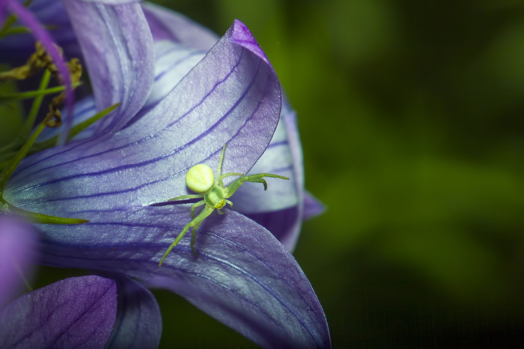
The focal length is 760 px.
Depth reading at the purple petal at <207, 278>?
3.0 in, roughly.
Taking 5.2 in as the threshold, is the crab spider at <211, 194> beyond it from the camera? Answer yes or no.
no
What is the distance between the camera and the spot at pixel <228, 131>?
Maybe 2.9 in.
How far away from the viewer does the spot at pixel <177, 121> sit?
Close to 3.0 in.
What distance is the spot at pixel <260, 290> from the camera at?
The depth is 3.0 in.
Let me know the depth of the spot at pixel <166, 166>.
I'd say 3.0 in.
